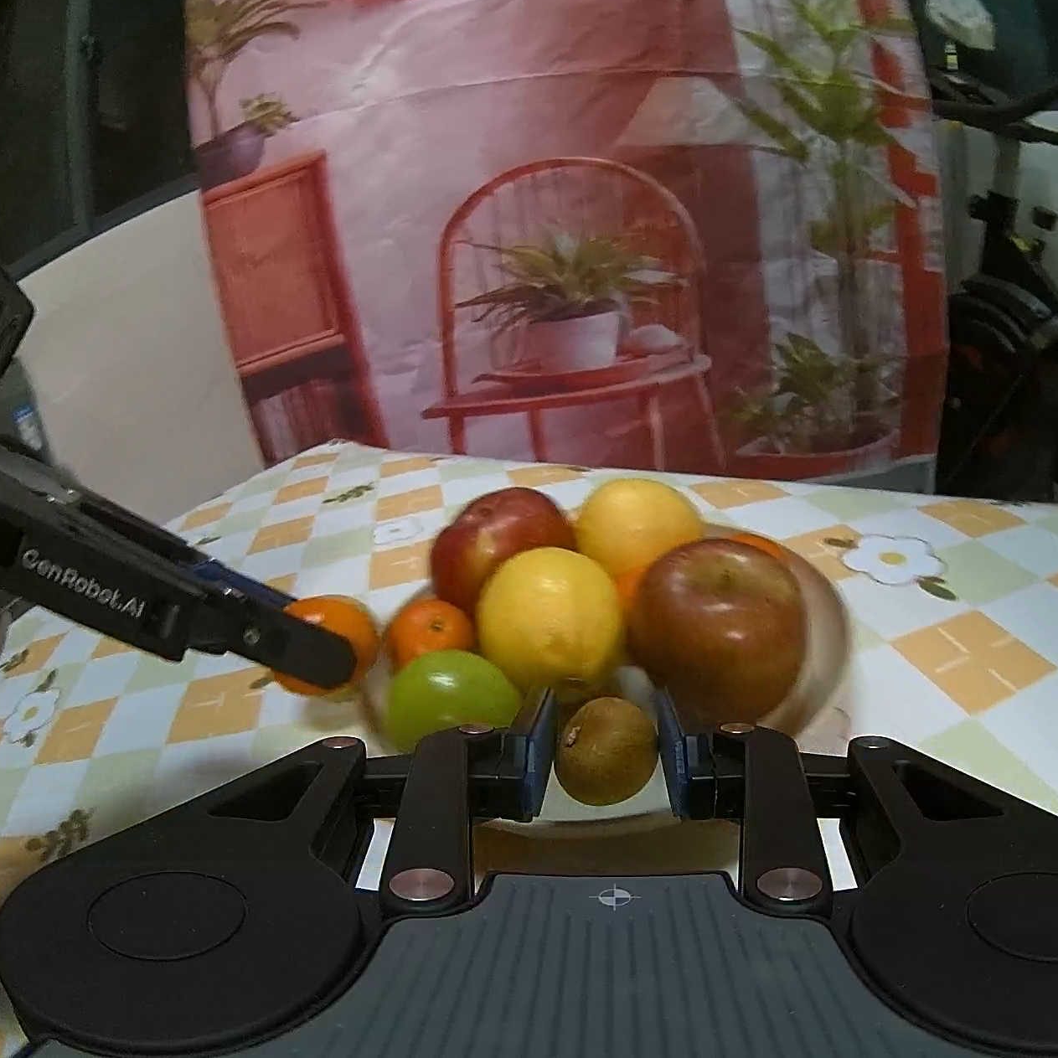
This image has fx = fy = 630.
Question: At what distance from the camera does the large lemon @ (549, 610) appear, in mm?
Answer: around 210 mm

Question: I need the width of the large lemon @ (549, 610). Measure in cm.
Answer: around 5.3 cm

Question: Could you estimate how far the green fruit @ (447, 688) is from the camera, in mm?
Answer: around 188 mm

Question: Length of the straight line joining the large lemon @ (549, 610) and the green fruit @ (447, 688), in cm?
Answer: around 4.4 cm

